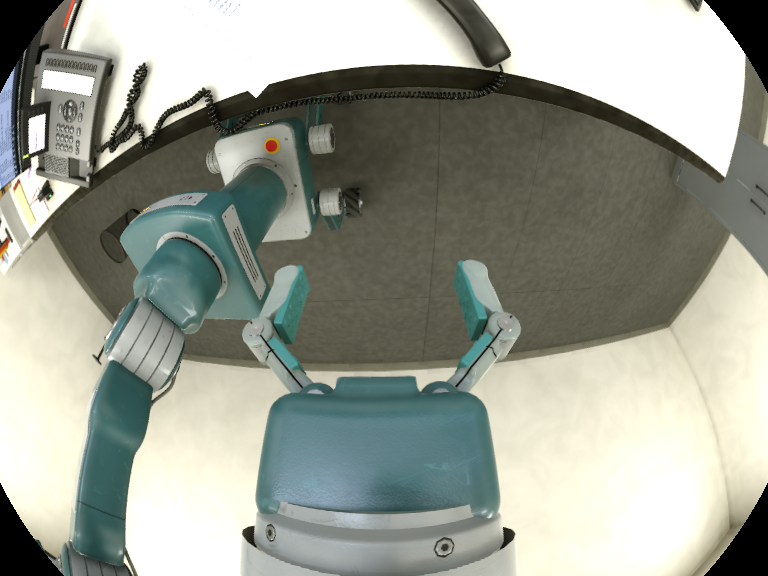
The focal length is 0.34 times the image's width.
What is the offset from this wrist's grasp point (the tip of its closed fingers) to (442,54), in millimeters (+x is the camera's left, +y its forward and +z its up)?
(-81, 125, 310)

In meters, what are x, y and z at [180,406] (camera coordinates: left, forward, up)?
(2.094, 1.895, -1.219)

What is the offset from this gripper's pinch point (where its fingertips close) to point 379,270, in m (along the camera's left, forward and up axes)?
(0.024, 1.376, 0.094)

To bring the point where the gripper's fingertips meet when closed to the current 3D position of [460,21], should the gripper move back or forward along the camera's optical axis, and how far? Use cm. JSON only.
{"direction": "forward", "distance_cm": 6.7}

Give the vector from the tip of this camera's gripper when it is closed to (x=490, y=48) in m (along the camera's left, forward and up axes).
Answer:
(-0.138, 0.090, 0.299)

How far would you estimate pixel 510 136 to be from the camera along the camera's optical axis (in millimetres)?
928

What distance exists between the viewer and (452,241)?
4.426 ft

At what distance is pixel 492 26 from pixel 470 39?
38 mm

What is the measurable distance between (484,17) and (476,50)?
5.2 centimetres

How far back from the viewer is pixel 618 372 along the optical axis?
1.837 metres

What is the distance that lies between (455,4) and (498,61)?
0.097 meters

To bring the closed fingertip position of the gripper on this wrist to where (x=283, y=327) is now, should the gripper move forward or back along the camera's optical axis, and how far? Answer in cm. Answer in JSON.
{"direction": "back", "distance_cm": 2.7}

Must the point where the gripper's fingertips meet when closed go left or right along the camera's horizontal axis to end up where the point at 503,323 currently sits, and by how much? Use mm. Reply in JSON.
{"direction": "right", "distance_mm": 44}

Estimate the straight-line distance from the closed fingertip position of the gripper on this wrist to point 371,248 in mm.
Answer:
1284

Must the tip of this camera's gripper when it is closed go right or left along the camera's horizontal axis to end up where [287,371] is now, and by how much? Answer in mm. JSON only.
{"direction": "left", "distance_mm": 29}

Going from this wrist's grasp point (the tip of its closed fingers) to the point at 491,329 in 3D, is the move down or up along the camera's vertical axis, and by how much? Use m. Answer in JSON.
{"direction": "down", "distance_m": 0.021}

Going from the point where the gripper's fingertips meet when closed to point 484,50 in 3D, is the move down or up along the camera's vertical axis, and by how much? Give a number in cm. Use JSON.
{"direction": "up", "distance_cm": 29.6}

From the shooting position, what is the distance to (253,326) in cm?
8.8

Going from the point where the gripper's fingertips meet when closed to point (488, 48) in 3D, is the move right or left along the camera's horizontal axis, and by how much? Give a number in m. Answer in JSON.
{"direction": "right", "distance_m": 0.135}

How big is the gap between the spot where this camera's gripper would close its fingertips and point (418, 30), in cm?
35.2
